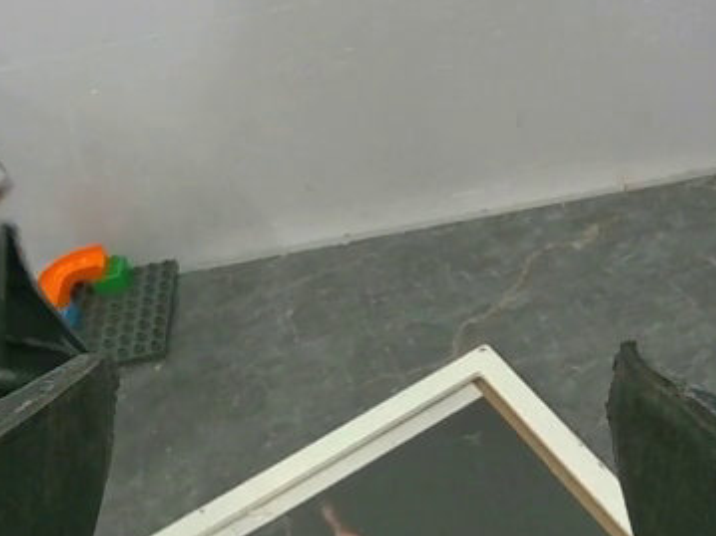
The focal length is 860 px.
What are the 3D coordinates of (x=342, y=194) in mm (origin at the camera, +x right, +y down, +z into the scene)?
(-15, -72, 842)

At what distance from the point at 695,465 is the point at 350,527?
0.532 m

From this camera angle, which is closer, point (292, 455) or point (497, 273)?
point (292, 455)

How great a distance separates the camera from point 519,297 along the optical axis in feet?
2.431

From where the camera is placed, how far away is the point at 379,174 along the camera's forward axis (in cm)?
82.8

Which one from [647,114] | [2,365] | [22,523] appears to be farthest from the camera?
[647,114]

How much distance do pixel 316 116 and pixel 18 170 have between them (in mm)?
290

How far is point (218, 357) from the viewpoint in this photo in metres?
0.768

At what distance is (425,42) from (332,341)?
270 millimetres

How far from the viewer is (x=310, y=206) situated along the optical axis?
85.0cm

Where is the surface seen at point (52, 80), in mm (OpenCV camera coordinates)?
(-269, -166, 764)

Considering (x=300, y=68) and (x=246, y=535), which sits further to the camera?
(x=300, y=68)

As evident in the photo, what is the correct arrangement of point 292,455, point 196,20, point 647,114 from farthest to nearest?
point 647,114 → point 196,20 → point 292,455

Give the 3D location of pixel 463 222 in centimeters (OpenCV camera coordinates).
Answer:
(10.2, -4.4, 83.1)

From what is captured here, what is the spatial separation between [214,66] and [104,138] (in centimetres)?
13.1

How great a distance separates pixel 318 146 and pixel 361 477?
32.0cm

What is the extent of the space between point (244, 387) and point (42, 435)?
626 millimetres

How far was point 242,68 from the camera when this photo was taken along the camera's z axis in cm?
75.7

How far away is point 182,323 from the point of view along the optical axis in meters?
0.811

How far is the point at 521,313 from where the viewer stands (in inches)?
28.64

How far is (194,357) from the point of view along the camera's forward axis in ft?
2.541

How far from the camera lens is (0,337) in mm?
506

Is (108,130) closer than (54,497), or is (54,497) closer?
(54,497)
